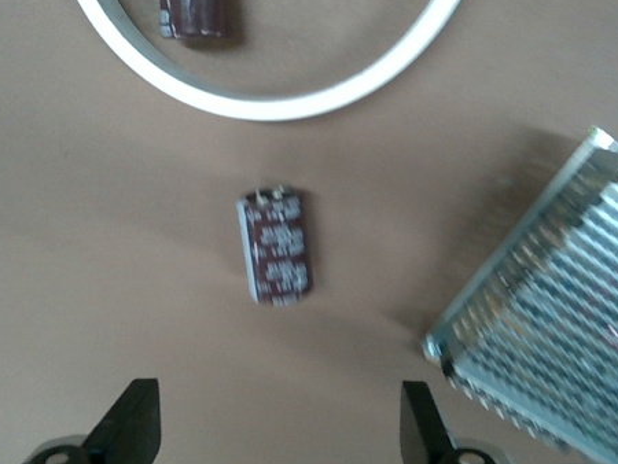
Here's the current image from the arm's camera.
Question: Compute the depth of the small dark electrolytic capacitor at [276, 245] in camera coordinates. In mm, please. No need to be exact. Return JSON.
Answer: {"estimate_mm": 233}

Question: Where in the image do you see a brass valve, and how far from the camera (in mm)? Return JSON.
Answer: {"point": null, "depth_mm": null}

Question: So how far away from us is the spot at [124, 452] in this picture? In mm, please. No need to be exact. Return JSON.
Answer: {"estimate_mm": 129}

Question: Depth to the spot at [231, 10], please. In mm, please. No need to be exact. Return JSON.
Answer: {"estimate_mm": 223}

